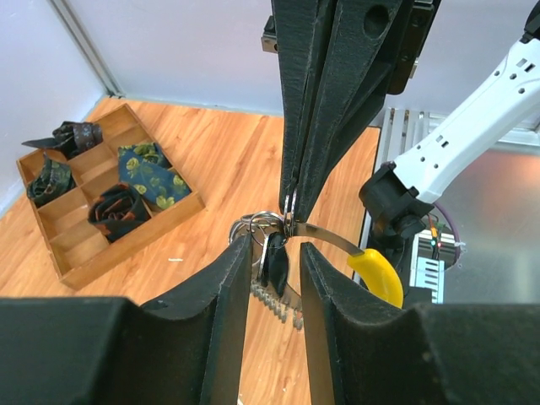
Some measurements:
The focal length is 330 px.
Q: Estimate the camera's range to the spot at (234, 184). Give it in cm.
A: 64.7 centimetres
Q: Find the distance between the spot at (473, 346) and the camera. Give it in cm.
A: 3.2 centimetres
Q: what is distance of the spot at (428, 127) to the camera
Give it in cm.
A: 67.2 centimetres
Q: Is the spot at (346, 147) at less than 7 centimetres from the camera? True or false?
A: False
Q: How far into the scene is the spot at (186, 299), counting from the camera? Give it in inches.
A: 3.1 inches
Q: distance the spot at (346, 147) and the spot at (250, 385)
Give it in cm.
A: 40.1 centimetres
